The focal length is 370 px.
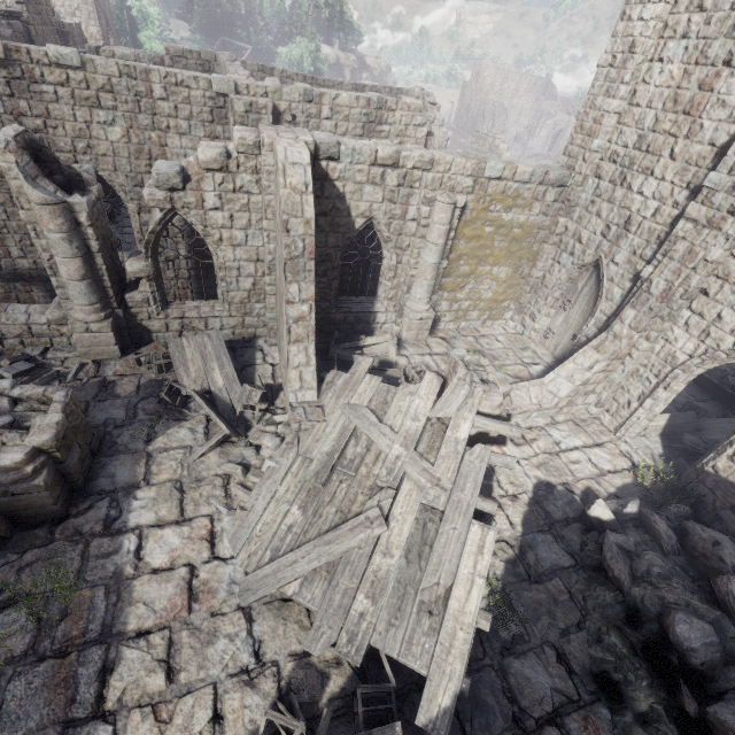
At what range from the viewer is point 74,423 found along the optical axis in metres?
7.48

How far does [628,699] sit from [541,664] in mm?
1408

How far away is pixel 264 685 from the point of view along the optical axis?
5867mm

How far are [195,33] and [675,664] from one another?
97043 mm

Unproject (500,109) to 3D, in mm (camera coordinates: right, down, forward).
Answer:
(24747, -48101, 68562)

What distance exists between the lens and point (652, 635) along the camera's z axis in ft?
22.5

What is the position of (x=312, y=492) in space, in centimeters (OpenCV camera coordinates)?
(-116, 266, 785)

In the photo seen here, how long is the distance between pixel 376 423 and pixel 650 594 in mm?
6407

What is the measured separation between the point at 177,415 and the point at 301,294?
4625 mm

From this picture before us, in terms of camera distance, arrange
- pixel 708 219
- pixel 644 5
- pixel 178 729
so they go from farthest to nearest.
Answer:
pixel 644 5 → pixel 708 219 → pixel 178 729

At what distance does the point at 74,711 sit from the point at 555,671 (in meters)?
7.73

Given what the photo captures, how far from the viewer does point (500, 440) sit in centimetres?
1062

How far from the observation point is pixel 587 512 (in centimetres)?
895

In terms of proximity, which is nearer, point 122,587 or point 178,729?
point 178,729

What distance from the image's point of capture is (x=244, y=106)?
1131 cm

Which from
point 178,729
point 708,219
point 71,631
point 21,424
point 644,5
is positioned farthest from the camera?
point 644,5

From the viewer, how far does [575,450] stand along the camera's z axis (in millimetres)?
10781

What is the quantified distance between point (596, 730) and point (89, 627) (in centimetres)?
853

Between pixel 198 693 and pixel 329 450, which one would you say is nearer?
pixel 198 693

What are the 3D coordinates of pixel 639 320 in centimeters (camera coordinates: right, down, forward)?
(743, -127, 1005)

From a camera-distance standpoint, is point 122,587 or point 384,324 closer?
point 122,587

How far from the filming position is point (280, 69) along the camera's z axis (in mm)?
18766

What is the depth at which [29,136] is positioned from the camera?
27.4ft
